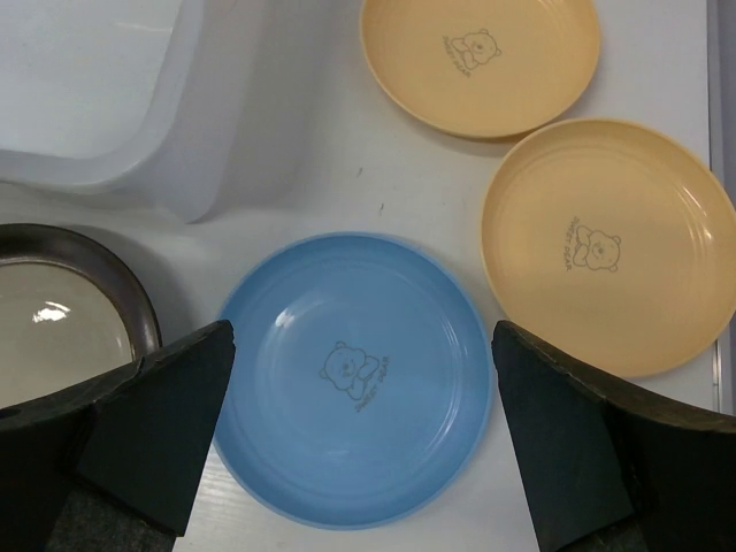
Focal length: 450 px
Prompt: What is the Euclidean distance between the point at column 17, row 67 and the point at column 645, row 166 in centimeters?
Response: About 53.1 cm

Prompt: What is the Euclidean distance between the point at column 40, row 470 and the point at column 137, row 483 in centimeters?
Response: About 2.9 cm

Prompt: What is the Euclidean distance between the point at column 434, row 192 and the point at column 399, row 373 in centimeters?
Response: About 14.5 cm

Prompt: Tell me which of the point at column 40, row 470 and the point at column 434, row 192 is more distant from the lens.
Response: The point at column 434, row 192

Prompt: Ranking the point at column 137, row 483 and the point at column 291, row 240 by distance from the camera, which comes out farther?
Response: The point at column 291, row 240

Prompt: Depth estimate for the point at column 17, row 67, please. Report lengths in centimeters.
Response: About 37.8 cm

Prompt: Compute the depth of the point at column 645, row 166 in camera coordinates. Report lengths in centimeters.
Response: About 36.6 cm

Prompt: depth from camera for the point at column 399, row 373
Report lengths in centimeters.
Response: About 33.2 cm

